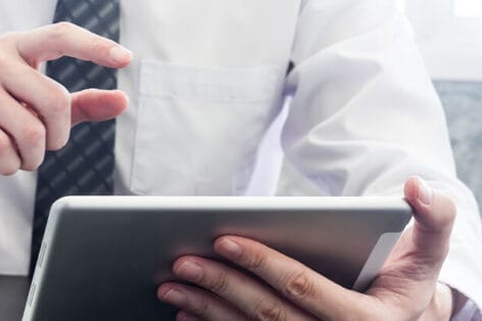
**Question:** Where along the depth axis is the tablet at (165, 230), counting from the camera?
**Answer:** Around 28 inches

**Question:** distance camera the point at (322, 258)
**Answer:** Around 29 inches

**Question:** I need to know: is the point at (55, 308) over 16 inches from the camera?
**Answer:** Yes

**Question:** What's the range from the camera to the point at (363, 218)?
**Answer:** Around 28 inches

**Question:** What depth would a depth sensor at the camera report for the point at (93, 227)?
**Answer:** Around 27 inches

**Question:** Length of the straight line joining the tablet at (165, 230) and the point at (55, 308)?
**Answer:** Around 3 inches

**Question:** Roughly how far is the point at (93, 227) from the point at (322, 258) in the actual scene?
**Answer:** Around 5 inches

